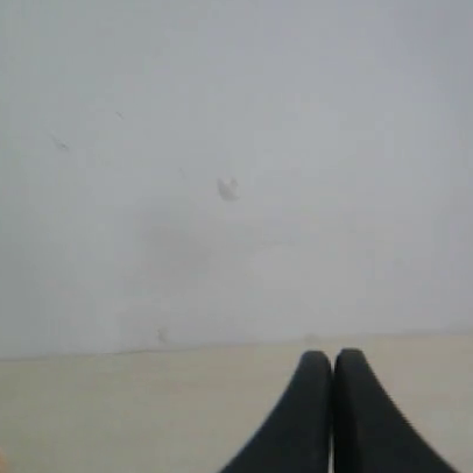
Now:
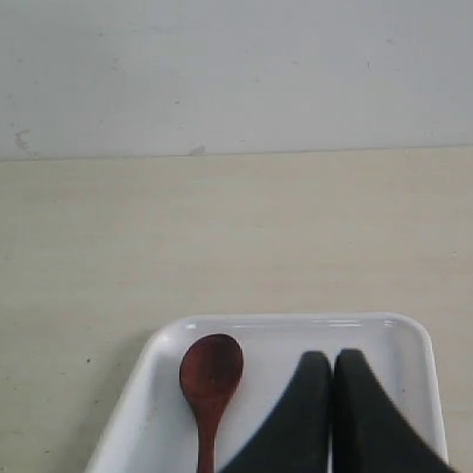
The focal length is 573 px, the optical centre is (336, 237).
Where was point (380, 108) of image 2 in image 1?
out of view
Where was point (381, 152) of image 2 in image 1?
out of view
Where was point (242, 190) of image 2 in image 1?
hidden
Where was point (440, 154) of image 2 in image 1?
out of view
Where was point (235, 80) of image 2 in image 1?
[346, 281]
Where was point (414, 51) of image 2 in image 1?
out of view
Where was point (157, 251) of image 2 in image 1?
hidden
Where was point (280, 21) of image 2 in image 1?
[383, 231]
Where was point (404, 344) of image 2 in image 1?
out of view
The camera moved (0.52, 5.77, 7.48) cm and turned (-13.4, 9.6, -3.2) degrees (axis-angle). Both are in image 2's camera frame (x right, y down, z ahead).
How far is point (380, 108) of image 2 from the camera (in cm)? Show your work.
In image 1: out of view, so can't triangulate
Depth by eye ≈ 66.6 cm
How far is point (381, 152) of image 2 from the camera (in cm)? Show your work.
In image 1: out of view, so can't triangulate
Depth by eye ≈ 68.7 cm
